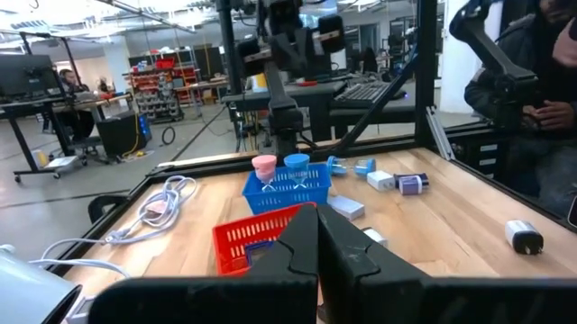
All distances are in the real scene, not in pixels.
From the spot at pixel (19, 251) to the spot at pixel (64, 185) it is 1.3 m.
Looking through the camera, the spot at pixel (156, 144) is about 4.4 m away.
Going straight from the spot at pixel (149, 94) to the spot at pixel (156, 144) covers 0.9 m.
Between the spot at pixel (475, 187) and the spot at pixel (19, 251), the one lying at greater depth is the spot at pixel (19, 251).
